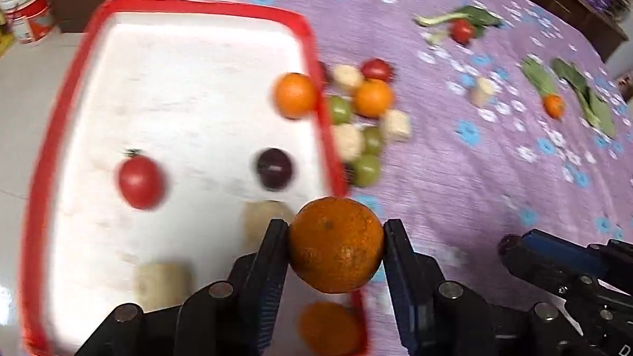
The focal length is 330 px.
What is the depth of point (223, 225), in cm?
19.7
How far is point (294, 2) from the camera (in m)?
0.37
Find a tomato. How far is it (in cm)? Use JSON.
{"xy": [141, 179], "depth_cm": 16.9}
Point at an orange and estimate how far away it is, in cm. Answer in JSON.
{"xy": [328, 328], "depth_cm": 15.4}
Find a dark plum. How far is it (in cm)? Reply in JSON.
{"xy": [275, 168], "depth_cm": 21.0}
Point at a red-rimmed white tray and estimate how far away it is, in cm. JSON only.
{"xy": [61, 137], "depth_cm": 17.1}
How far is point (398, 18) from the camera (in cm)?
40.6
